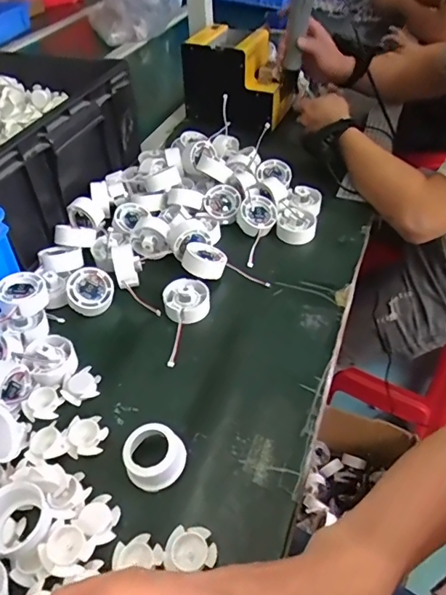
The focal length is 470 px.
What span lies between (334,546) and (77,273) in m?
0.424

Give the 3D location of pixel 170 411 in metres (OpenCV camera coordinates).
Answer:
(-0.053, 0.114, 0.468)

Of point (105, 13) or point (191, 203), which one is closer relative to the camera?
point (191, 203)

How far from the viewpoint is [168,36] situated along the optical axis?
1.450 meters

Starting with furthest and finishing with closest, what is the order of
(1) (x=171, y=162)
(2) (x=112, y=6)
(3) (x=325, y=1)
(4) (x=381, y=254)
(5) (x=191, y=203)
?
(3) (x=325, y=1) → (2) (x=112, y=6) → (4) (x=381, y=254) → (1) (x=171, y=162) → (5) (x=191, y=203)

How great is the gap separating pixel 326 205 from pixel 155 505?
473 mm

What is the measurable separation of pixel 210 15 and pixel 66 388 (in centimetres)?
78.6

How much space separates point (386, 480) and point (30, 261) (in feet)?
1.694

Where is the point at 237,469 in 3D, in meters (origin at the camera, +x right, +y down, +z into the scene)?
(0.013, 0.156, 0.424)

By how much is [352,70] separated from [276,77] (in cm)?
13.2

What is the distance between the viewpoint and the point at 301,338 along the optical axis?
531 mm

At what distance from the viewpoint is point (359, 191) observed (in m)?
0.719

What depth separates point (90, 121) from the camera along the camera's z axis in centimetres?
64.5

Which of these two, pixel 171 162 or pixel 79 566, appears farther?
pixel 171 162

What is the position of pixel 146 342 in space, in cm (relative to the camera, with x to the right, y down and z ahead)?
(-8.8, 5.2, 54.0)

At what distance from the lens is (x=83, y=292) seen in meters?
0.562

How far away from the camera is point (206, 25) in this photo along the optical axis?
91.9cm

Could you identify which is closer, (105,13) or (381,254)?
(381,254)

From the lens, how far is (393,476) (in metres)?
0.301

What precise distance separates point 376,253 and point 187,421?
0.562m

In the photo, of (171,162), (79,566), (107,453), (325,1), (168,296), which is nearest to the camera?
(79,566)

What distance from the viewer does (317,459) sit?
107.6cm

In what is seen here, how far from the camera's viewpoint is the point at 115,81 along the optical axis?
68.5 cm
